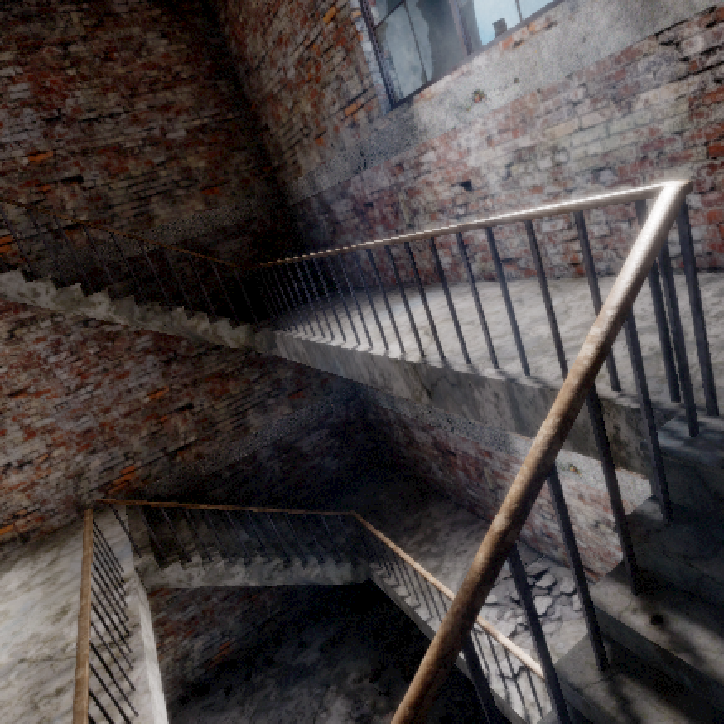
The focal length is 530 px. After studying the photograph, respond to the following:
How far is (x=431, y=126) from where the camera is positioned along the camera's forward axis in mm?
4809

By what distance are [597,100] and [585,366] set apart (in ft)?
8.82

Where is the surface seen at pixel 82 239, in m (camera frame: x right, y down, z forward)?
(-3.80, -1.69, 7.72)

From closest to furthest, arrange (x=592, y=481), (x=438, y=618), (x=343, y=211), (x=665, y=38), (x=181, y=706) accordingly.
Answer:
(x=665, y=38) → (x=592, y=481) → (x=438, y=618) → (x=343, y=211) → (x=181, y=706)

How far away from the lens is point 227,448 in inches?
349

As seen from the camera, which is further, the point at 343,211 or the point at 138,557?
the point at 343,211

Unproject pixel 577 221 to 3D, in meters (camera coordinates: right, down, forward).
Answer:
(0.82, -0.53, 1.94)

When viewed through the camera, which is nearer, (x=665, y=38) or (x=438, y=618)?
(x=665, y=38)

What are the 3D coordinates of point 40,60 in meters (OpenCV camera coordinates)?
(-4.11, -3.91, 7.32)

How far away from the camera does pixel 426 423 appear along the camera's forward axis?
7651mm

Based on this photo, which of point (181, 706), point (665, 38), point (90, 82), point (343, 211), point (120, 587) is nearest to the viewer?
point (665, 38)

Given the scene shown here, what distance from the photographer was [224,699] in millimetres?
8558

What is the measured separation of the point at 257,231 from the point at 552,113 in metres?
5.89

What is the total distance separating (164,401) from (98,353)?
1129 millimetres

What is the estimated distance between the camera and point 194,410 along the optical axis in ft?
28.1

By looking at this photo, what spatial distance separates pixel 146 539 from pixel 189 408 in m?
2.35

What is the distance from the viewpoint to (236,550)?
692cm

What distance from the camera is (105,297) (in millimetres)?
5733

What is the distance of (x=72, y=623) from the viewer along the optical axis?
5.50 metres

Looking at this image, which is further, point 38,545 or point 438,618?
point 38,545

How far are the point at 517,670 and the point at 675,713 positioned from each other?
4145 mm

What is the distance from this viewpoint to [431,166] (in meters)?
5.05

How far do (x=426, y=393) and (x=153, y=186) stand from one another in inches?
248
